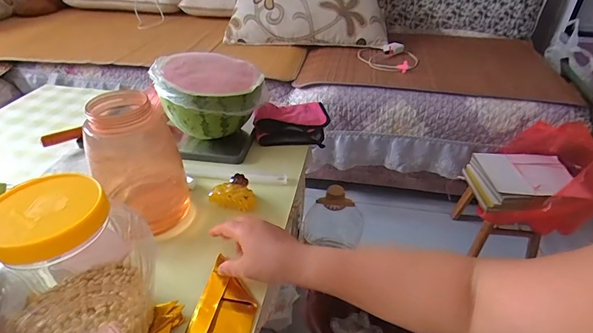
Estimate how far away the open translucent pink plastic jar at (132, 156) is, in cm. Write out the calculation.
Opposite edges: (117, 91), (163, 238)
Actual size ~ 22.4 cm
Size in pixels = sqrt((163 - 117)**2 + (238 - 91)**2) = 154 px
Focal length ~ 370 px
Distance = focal length * actual size / size in pixels = 370 * 22.4 / 154 = 53.8 cm
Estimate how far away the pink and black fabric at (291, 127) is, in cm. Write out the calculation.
Opposite edges: (253, 119), (330, 121)
Actual size ~ 17.0 cm
Size in pixels = sqrt((330 - 253)**2 + (121 - 119)**2) = 77 px
Distance = focal length * actual size / size in pixels = 370 * 17.0 / 77 = 81.7 cm
